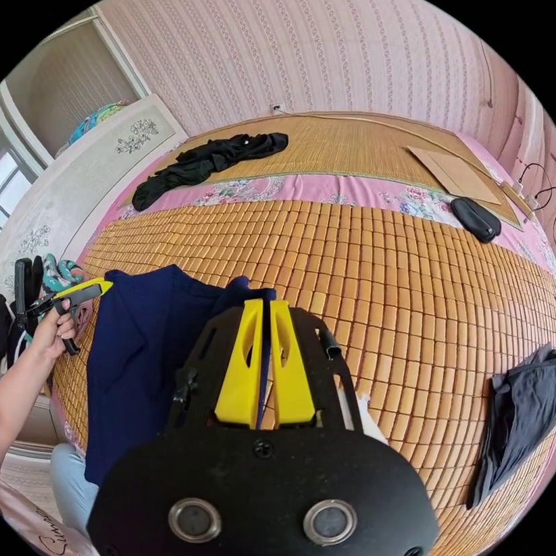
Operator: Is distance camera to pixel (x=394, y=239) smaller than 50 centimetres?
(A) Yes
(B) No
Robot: (A) Yes
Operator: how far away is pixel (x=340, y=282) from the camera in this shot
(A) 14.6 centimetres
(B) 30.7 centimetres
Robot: (B) 30.7 centimetres
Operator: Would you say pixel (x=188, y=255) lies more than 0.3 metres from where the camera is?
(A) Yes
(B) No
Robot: (A) Yes
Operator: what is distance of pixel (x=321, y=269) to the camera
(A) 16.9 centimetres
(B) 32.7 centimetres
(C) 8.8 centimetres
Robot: (B) 32.7 centimetres
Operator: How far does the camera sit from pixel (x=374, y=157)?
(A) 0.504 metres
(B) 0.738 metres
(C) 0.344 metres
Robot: (A) 0.504 metres
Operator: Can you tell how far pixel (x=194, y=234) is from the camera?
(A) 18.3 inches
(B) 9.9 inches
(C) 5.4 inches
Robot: (A) 18.3 inches
